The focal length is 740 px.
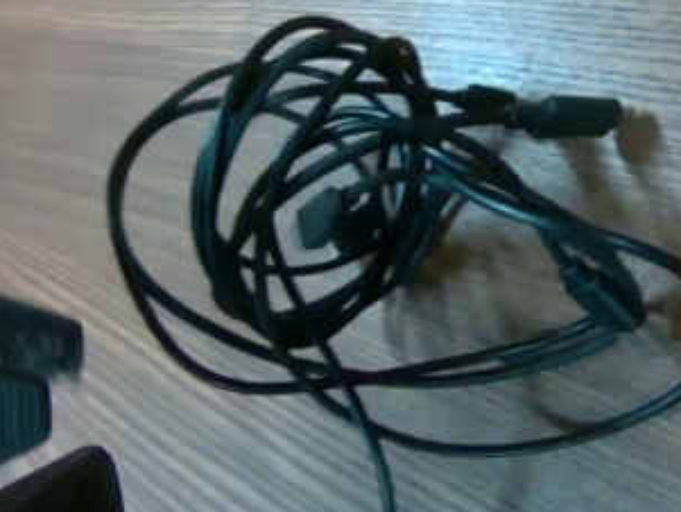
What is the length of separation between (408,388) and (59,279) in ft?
0.82

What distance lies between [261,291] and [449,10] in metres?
0.11

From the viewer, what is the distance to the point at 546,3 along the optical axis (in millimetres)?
218

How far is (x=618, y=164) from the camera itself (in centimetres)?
19.7

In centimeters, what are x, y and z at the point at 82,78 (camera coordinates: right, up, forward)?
(-13.8, 9.8, 42.8)

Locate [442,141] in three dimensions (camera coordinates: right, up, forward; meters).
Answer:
(0.029, 0.032, 0.202)

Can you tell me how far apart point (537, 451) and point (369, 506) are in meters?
0.07

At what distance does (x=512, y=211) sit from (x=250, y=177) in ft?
0.53

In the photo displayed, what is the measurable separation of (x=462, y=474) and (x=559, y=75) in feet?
0.41

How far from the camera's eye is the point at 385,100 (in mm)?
247

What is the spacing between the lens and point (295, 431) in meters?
0.28

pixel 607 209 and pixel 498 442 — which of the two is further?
pixel 498 442

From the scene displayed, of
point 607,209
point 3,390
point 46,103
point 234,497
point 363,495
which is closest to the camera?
point 3,390

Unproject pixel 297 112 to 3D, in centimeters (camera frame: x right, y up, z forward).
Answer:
(-1.6, 5.7, 29.6)

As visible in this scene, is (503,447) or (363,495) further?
(363,495)

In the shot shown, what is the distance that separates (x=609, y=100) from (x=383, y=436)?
0.13m

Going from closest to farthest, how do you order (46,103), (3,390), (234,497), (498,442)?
(3,390) < (498,442) < (234,497) < (46,103)

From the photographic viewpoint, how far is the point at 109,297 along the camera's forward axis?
15.18 inches

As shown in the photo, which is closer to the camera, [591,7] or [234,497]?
[591,7]

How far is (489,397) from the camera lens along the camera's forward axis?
0.22 m

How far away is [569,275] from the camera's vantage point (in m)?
0.18

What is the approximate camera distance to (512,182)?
20.3cm

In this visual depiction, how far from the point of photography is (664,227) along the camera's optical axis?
0.19 m
